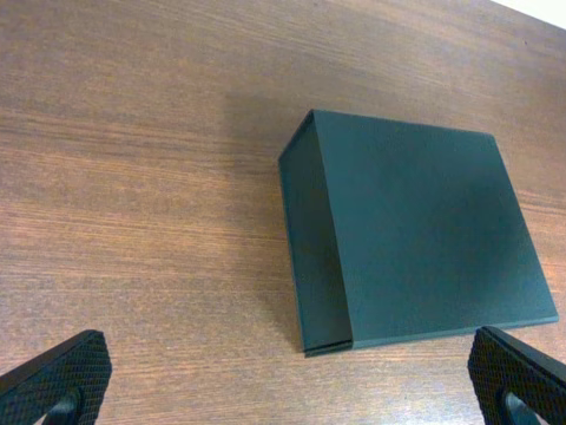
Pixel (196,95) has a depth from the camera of 369 millimeters.
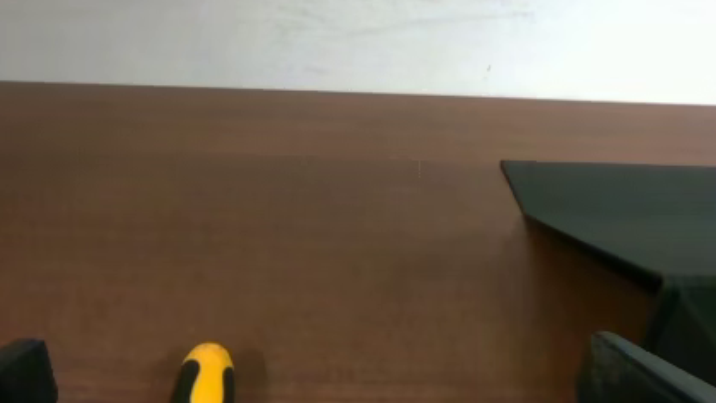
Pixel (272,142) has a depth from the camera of 517 millimeters.
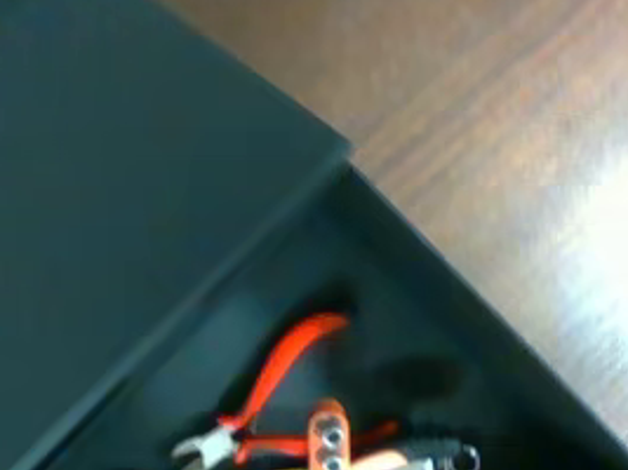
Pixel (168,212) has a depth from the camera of 289 millimeters.
